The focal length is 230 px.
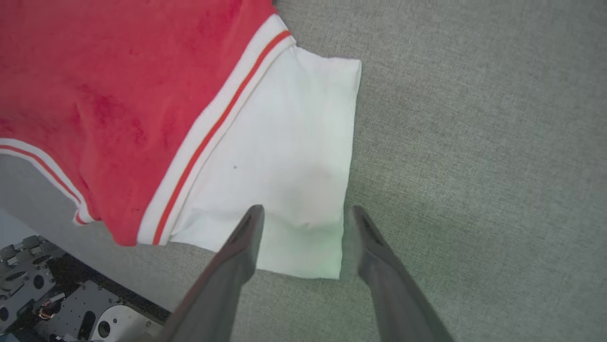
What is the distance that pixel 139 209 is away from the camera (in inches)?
5.35

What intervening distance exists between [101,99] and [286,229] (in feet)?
0.47

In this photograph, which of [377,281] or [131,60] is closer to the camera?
[377,281]

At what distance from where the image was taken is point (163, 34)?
141mm

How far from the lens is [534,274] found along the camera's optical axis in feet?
0.40

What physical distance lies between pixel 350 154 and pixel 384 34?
0.07 metres

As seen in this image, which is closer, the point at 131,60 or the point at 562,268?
the point at 562,268

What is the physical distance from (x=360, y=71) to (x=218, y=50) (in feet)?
0.28

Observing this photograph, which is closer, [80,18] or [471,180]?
[471,180]

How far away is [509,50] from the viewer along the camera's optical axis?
0.13 meters

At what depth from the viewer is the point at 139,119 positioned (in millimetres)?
140

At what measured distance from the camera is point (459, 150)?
128mm

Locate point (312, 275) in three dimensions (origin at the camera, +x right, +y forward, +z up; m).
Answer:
(0.005, 0.135, -0.050)

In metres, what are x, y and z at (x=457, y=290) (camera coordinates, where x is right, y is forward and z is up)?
(0.084, 0.125, -0.055)

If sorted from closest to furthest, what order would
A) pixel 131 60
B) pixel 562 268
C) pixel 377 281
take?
pixel 377 281, pixel 562 268, pixel 131 60

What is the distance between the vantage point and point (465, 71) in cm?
13.0

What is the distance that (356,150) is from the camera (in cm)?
13.4

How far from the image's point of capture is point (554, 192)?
0.12 m

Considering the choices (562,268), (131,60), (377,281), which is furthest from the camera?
(131,60)

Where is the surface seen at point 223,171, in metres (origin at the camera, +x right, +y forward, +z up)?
(-0.048, 0.140, 0.011)

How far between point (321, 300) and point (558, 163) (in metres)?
0.15

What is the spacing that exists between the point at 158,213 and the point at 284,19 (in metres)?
0.14
